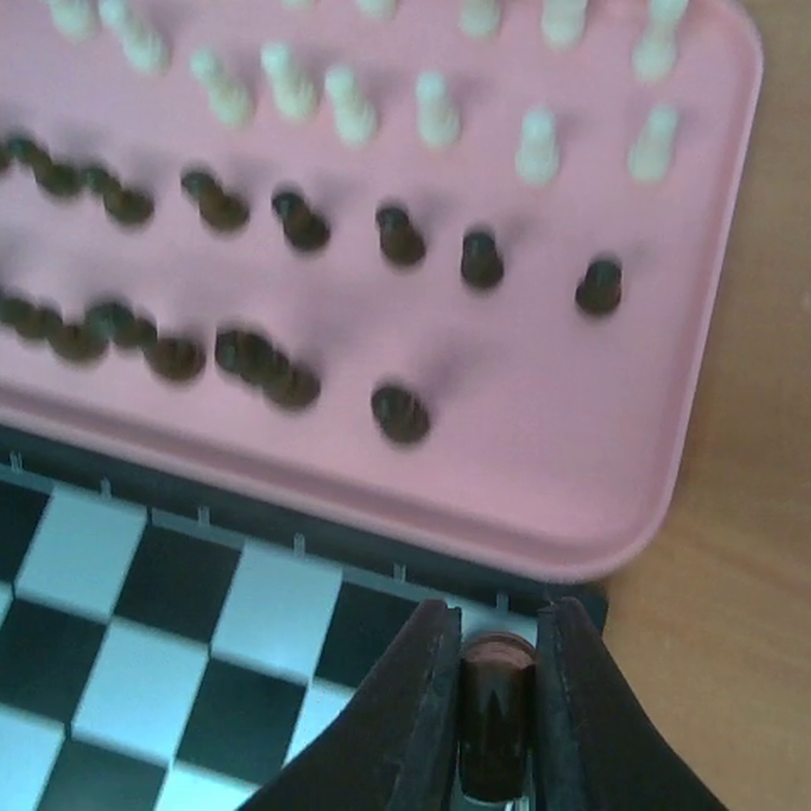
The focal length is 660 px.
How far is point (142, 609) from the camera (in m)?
0.197
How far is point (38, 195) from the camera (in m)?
0.245
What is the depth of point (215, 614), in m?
0.196
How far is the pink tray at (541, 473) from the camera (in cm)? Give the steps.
Actual span ≈ 24.4 cm
Edges: (21, 290), (715, 290)
Apparent span = 715 - 21 = 694 px
Distance from the camera = focal length × actual span / apparent span = 660 × 24.4 / 694 = 23.2 cm
